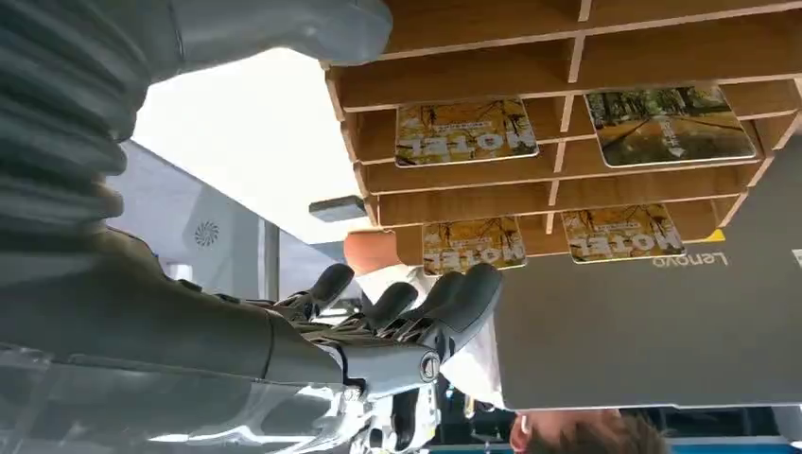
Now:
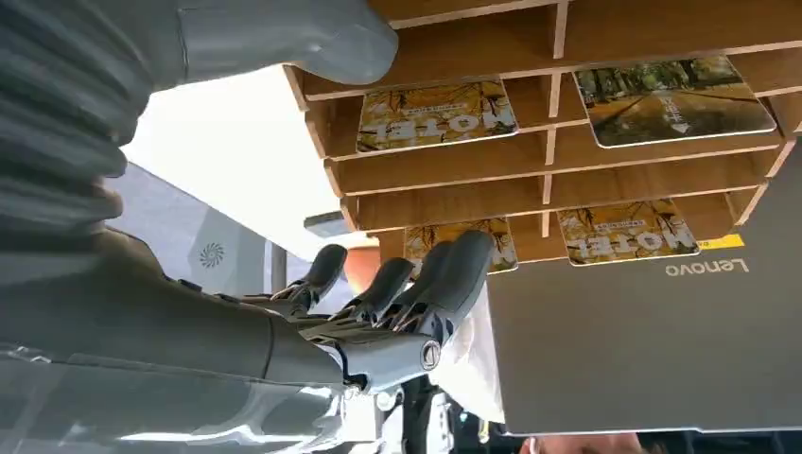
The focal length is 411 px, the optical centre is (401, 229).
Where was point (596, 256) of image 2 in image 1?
[595, 255]
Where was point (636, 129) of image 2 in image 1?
[639, 151]
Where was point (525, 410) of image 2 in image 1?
[523, 387]
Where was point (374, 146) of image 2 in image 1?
[412, 160]
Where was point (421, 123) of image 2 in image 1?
[451, 140]
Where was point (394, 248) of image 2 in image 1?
[412, 244]
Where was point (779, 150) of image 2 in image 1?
[760, 164]
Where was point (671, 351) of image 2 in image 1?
[655, 336]
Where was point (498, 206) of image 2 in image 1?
[509, 206]
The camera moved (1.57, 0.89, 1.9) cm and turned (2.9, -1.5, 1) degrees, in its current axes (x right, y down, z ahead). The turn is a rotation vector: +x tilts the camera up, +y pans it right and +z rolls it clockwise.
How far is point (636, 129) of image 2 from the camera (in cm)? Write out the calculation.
Match in image 1: (639, 151)
Lens distortion: small
With the camera's turn undone = (639, 151) rotated by (-2.9, 1.5, -1) degrees = (650, 167)
Shift in y = 167 − 129 = 38 px
Pixels from centre = 167 − 229 = -62 px
Depth = (focal length × move down − pixels from centre × move ahead) / shift = (411 × 0.89 − (-62) × 1.9) / 38 = (365.79 − (-117.8)) / 38 = 483.59 / 38 = 12.7 cm
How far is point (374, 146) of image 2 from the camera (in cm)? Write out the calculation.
Match in image 1: (412, 160)
Lens distortion: small
With the camera's turn undone = (412, 160) rotated by (-2.9, 1.5, -1) degrees = (422, 181)
Shift in x = 422 − 374 = 48 px
Pixels from centre = 422 − 401 = 21 px
Depth = (focal length × move right − pixels from centre × move ahead) / shift = (411 × 1.57 − 21 × 1.9) / 48 = (645.27 − 39.9) / 48 = 605.37 / 48 = 12.6 cm
